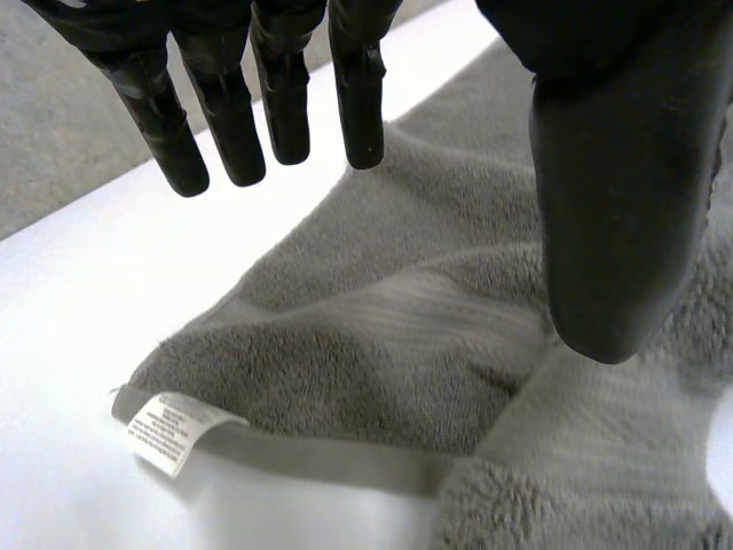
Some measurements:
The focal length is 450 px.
Which is nearer to the camera, would you say: point (x=23, y=175) or point (x=2, y=331)? Point (x=2, y=331)
Point (x=78, y=62) is it farther from camera than point (x=95, y=493)? Return a boolean. True
Checking: how far is point (x=44, y=205) from my camera right now? A rough figure will do. Write numbers in words. Fifty-two centimetres
Given point (x=99, y=251) and point (x=316, y=76), return the one closer to the camera. Point (x=99, y=251)
Quick check: how far is point (x=23, y=175) from point (x=2, y=331)? A rough figure will do. Write numbers in words. Twenty-one centimetres
Any idea how far point (x=78, y=62) is from point (x=99, y=251)? A rough figure will do. Write numbers in words. Twenty-two centimetres
